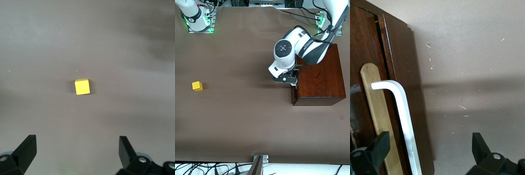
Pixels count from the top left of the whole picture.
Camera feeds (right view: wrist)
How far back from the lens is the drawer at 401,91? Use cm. 15.2 centimeters
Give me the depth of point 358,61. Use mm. 133 millimeters
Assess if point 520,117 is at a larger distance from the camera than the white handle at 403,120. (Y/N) Y
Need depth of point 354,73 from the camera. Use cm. 12.8 centimeters
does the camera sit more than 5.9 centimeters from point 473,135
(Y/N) Y
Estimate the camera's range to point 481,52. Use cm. 26.6 centimeters
